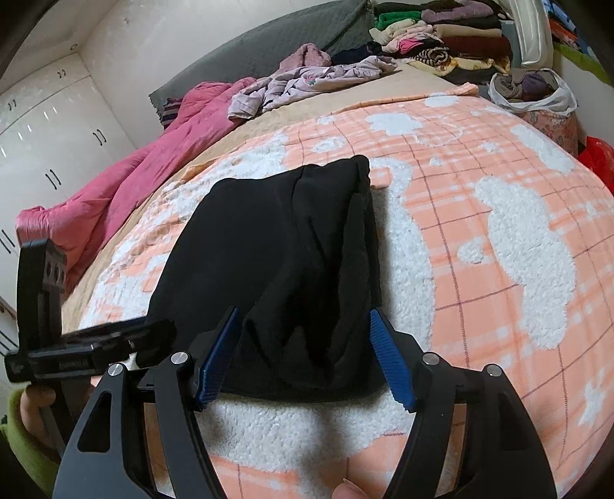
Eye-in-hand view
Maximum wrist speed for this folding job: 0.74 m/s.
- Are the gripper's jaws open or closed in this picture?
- The gripper's jaws are open.
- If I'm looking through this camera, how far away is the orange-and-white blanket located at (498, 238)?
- The camera sees the orange-and-white blanket located at (498, 238) at a depth of 14.5 centimeters.
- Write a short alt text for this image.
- A gripper with blue-padded fingers reaches toward a folded black cloth on a bed, with piles of clothes in the background.
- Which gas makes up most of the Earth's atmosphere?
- Nitrogen makes up most of the Earth's atmosphere.
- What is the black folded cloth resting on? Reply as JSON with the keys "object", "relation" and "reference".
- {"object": "black folded cloth", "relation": "on", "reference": "orange-and-white blanket"}
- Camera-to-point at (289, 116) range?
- Along the camera's viewing axis, the point at (289, 116) is 63.2 centimeters out.
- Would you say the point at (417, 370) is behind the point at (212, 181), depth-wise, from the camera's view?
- nope
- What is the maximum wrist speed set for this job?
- The maximum wrist speed is set to 0.74 m/s.
